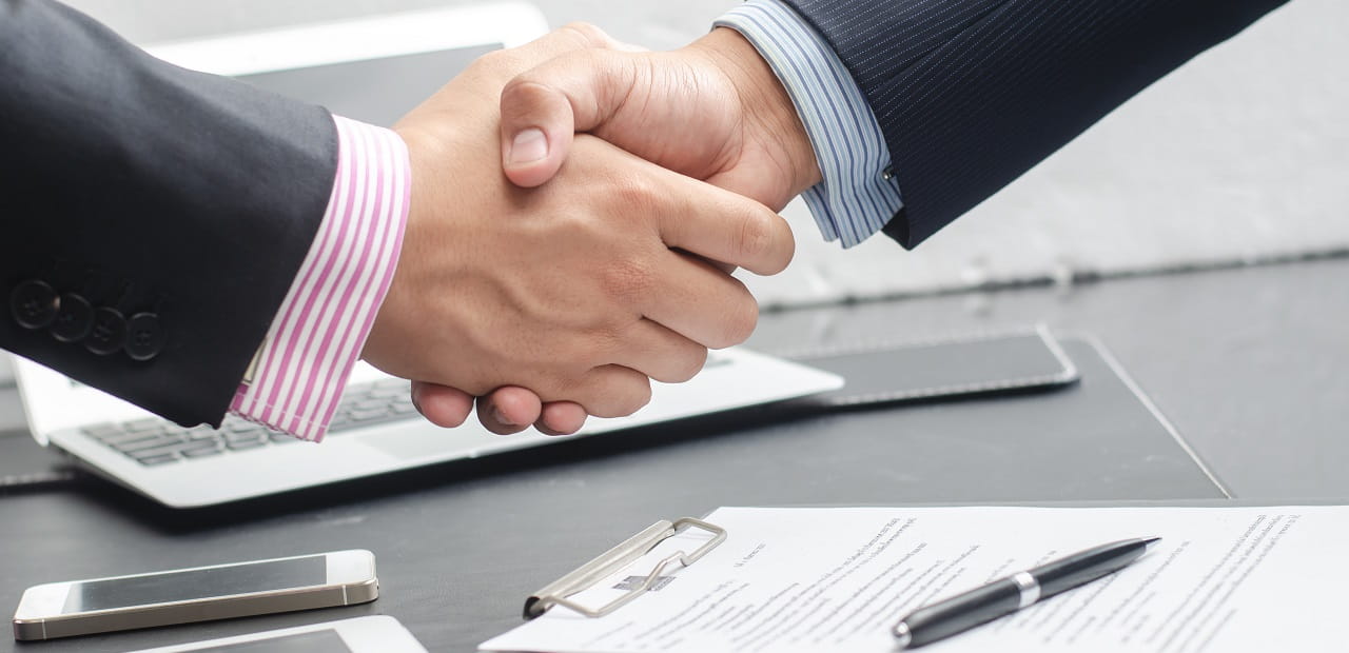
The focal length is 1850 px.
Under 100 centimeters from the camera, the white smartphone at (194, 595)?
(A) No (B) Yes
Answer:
(B) Yes
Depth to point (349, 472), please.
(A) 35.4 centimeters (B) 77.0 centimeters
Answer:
(B) 77.0 centimeters
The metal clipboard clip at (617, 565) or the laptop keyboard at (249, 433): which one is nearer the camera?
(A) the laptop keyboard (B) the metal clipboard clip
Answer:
(B) the metal clipboard clip
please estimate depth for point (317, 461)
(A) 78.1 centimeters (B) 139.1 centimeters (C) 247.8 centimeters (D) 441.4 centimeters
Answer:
(A) 78.1 centimeters
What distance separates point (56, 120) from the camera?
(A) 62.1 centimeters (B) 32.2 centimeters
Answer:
(A) 62.1 centimeters
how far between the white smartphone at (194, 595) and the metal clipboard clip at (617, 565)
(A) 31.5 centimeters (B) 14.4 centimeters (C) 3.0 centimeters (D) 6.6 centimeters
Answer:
(B) 14.4 centimeters
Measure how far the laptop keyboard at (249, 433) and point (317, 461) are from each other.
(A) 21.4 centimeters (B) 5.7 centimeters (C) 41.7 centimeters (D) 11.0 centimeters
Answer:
(B) 5.7 centimeters
